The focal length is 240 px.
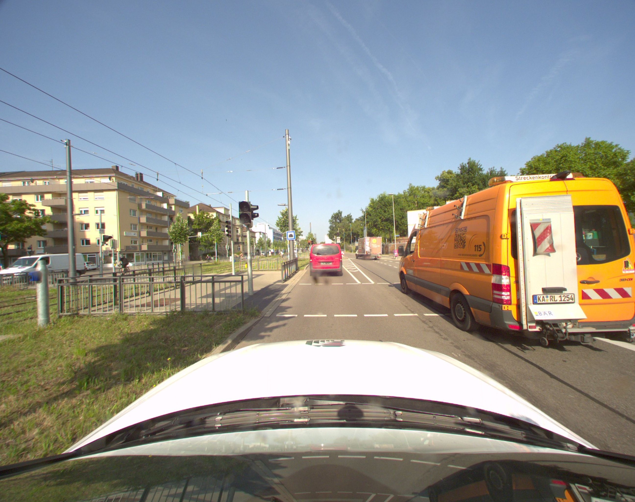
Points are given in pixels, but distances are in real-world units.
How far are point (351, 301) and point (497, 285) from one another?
402 centimetres

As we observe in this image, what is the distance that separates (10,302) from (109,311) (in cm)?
697

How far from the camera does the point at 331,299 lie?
23.8ft

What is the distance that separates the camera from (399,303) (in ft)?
21.6

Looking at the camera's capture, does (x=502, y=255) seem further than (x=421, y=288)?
No

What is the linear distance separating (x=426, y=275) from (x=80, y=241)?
59.4 meters

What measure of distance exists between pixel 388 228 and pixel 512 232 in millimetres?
69007

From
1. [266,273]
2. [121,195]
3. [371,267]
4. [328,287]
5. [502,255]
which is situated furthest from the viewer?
[121,195]

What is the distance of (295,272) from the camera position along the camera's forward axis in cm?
1602

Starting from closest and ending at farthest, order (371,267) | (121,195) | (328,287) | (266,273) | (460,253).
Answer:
(460,253) < (328,287) < (266,273) < (371,267) < (121,195)

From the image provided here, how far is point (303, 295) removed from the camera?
8077 millimetres

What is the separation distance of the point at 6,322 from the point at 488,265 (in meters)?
9.75

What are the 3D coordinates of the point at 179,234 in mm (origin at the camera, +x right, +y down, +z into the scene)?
(-15683, -1657, 26129)

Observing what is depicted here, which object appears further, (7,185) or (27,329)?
(7,185)

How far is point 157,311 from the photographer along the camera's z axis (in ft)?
18.5

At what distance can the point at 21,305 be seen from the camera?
811cm

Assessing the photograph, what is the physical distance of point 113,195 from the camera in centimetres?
4283

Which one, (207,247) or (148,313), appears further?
(207,247)

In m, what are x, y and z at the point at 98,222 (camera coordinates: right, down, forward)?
(-40.45, -4.83, 42.92)

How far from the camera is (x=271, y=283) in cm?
1081

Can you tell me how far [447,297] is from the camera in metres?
5.00

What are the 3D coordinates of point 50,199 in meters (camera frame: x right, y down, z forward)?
(-49.03, -8.90, 42.93)

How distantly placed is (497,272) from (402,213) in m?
62.5
